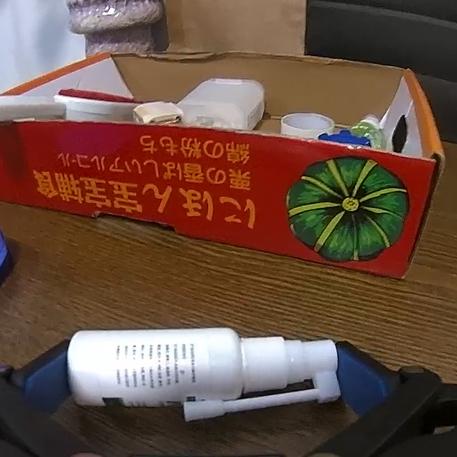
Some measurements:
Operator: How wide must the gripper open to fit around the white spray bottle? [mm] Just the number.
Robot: 29
